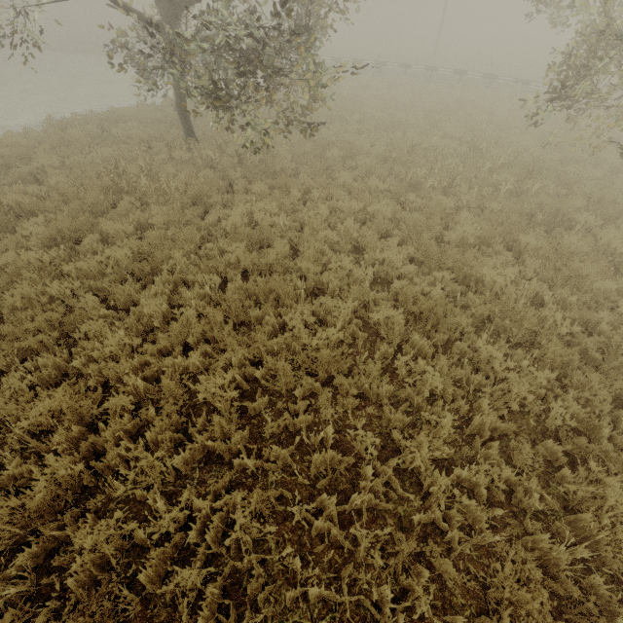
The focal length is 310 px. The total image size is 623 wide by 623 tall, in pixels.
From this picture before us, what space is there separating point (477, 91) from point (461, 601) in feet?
74.6

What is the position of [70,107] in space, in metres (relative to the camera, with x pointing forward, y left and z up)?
(18.16, 14.04, 11.89)

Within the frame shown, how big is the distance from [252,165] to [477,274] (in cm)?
714

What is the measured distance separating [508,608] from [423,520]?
3.01 ft

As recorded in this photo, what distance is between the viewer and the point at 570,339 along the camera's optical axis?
4883 mm

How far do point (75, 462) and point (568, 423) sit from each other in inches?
234

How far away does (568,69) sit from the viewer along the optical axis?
793 centimetres

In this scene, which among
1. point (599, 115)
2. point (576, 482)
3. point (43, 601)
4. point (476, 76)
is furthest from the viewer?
point (476, 76)

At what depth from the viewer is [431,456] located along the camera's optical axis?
3.70 meters

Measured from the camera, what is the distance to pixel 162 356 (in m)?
4.77

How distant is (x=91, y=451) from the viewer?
3709mm

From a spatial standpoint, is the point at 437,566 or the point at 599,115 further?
the point at 599,115

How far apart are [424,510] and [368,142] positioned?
1216 centimetres

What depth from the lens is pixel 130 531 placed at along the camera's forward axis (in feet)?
10.8

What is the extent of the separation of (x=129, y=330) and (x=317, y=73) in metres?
6.97

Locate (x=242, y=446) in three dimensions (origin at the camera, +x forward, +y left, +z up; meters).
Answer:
(3.75, 0.83, -1.62)

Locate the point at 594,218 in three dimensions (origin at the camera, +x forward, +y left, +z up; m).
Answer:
(7.49, -6.80, 2.24)

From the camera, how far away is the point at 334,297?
5715 mm

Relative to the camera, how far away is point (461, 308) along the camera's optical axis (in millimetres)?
5773

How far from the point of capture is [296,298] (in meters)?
5.59

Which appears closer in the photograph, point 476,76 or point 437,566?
point 437,566

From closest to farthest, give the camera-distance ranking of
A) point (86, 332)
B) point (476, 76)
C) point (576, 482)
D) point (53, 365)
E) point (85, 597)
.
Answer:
1. point (85, 597)
2. point (576, 482)
3. point (53, 365)
4. point (86, 332)
5. point (476, 76)

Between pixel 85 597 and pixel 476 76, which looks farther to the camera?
pixel 476 76
